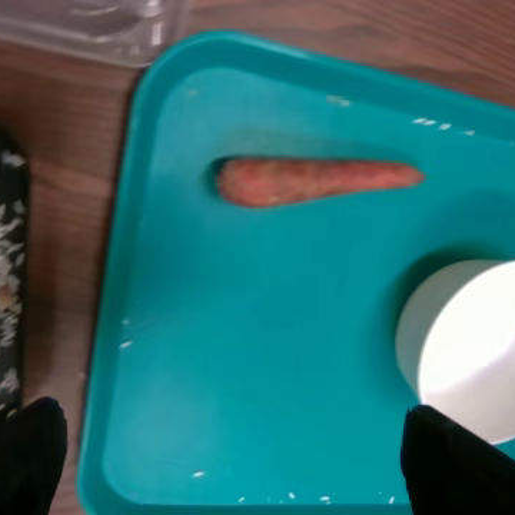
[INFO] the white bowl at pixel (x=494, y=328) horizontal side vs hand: right
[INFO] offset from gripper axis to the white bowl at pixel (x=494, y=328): 184 mm right and 117 mm down
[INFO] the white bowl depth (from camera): 329 mm
